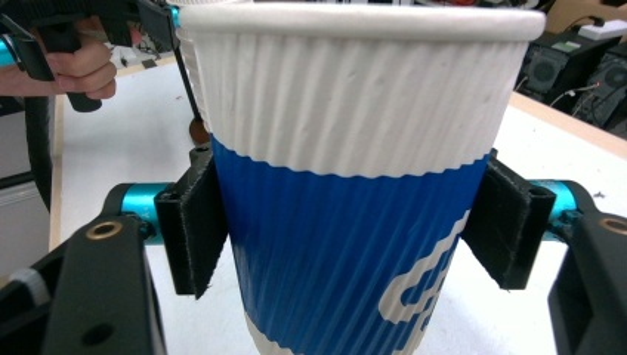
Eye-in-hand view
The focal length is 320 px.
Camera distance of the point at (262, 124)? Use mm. 61 mm
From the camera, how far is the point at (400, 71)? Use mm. 52 mm
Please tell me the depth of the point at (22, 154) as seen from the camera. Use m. 1.420 m
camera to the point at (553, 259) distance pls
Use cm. 24.2 cm
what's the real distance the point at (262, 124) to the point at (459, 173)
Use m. 0.041 m
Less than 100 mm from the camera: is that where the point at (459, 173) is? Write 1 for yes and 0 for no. 1
